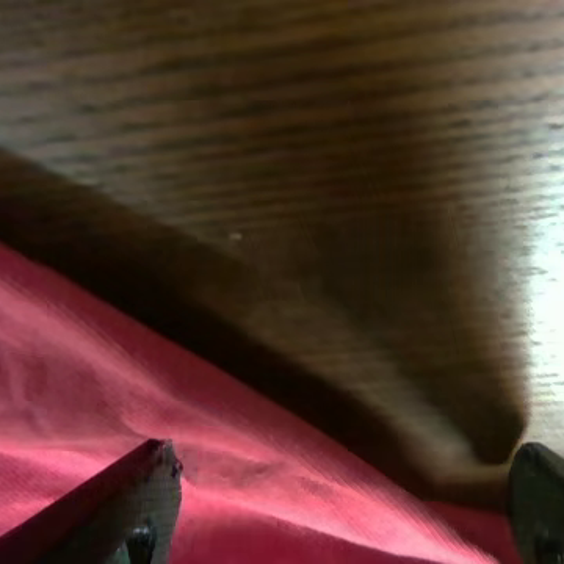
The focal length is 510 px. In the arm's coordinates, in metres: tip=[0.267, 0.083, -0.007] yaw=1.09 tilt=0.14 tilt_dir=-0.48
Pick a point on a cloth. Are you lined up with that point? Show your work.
Cloth: pixel (11, 383)
Spot straight below the gripper: (342, 466)
Offset right in the picture: about -0.055 m
Offset up in the picture: about 0.020 m
Picture right, in the arm's axes = (cos(yaw), sin(yaw)) = (cos(1.09), sin(1.09)) = (0.462, 0.887)
Picture up, in the arm's axes = (-sin(yaw), cos(yaw)) = (-0.887, 0.462)
Move = offset right * picture right + offset up * picture up = -0.055 * (0.462, 0.887) + 0.020 * (-0.887, 0.462) = (-0.043, -0.040) m
Target = tip + move = (0.267, 0.083) + (-0.043, -0.040) = (0.224, 0.043) m
Length of the move = sqrt((-0.043)^2 + (-0.040)^2) = 0.059 m
Lined up (within 0.02 m)? 0.059 >= 0.02, so no
